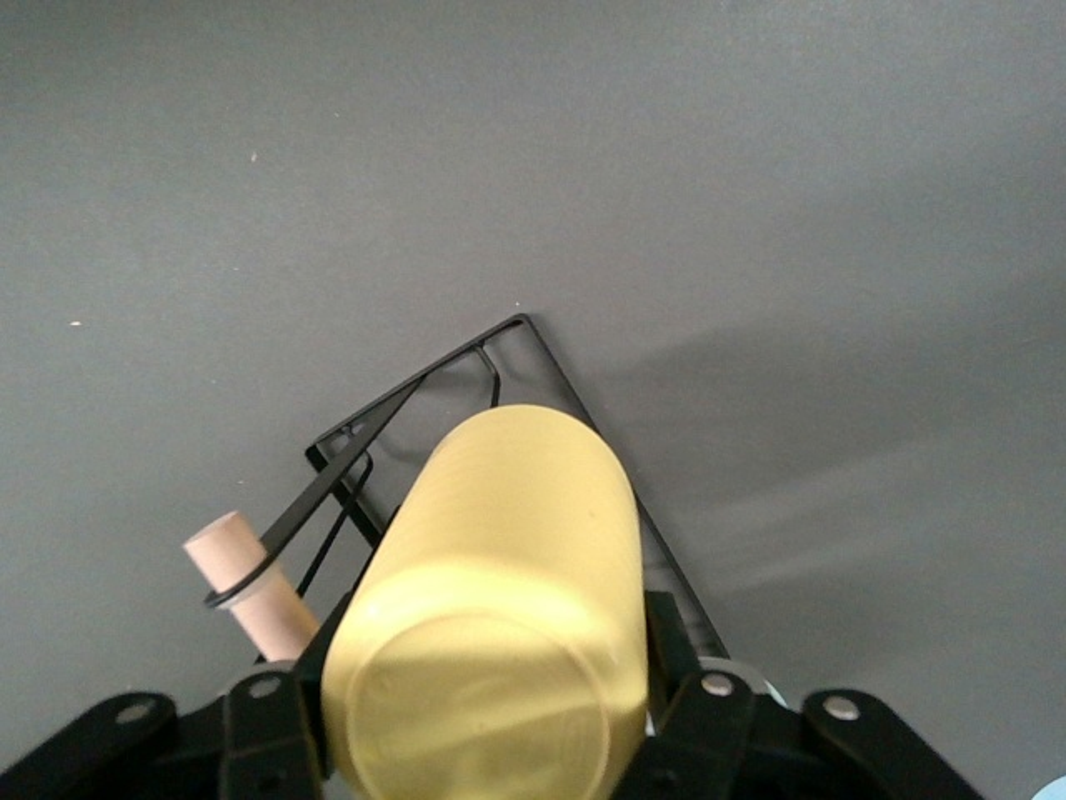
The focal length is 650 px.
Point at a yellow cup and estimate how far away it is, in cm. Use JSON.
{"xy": [498, 567], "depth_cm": 11.1}
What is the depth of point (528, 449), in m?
0.162
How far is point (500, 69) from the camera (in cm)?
28.0
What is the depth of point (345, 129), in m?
0.290
